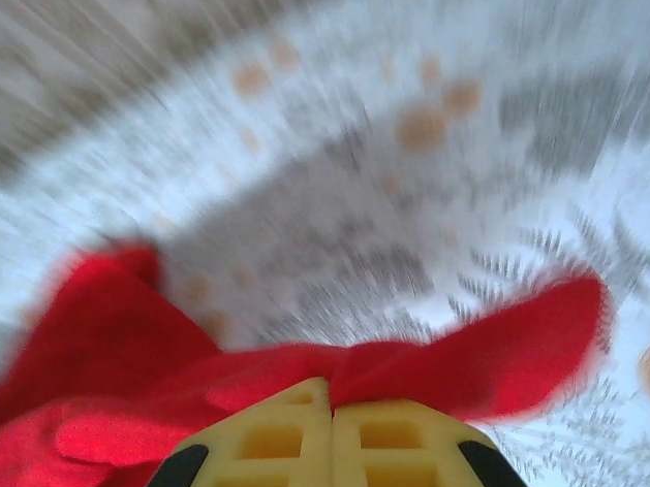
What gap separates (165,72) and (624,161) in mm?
438

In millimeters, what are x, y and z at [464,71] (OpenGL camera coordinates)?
(114, 141, -327)

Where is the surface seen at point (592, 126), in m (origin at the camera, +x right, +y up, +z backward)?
(0.193, 0.085, -0.287)

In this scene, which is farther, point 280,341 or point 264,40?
point 264,40

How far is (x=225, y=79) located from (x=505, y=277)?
320 millimetres

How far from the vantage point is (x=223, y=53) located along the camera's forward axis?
415 millimetres

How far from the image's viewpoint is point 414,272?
0.304 m

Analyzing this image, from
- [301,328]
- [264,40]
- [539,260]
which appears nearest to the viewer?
[539,260]

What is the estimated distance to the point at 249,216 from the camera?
359mm

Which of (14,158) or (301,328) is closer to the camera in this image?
(301,328)

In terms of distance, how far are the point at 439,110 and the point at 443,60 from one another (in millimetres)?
47

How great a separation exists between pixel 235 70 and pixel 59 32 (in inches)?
6.26

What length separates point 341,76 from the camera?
36.3 cm

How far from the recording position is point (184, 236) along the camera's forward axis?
0.376 m

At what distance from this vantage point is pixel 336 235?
33.0 centimetres

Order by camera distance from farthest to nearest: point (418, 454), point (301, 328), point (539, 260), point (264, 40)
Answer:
point (264, 40), point (301, 328), point (539, 260), point (418, 454)

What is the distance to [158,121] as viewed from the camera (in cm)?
42.0

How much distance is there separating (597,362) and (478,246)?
105mm

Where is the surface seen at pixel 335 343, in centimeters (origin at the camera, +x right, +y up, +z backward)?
(0.8, -7.6, -31.0)

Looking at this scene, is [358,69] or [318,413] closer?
[318,413]

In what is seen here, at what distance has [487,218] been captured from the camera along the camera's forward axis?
0.296 metres

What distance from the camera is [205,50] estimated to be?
1.417 feet

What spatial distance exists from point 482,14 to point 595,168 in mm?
160
